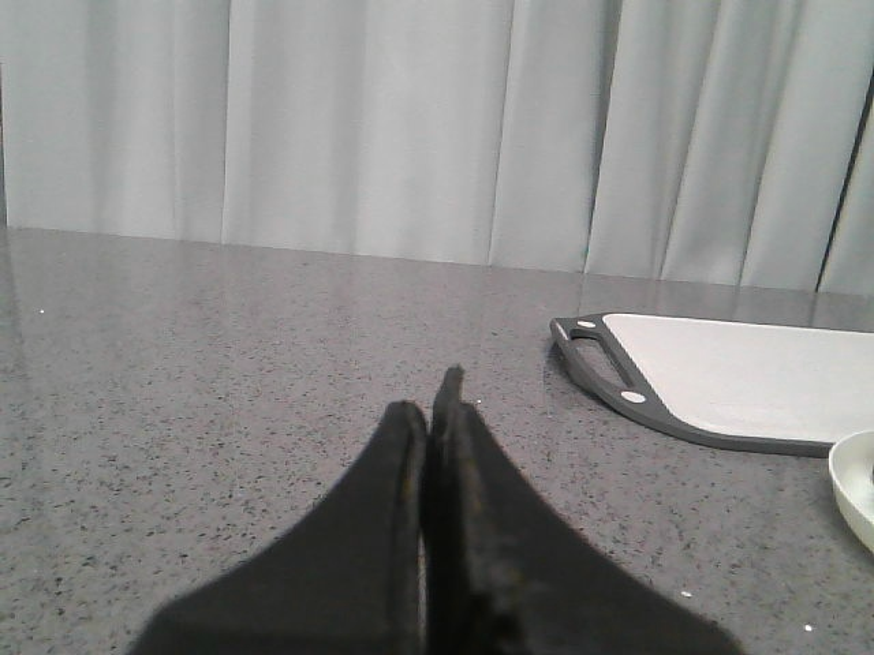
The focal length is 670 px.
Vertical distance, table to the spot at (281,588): 131 mm
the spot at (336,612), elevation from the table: 133 mm
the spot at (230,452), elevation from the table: 0 mm
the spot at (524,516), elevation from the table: 129 mm
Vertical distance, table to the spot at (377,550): 130 mm
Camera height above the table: 176 mm
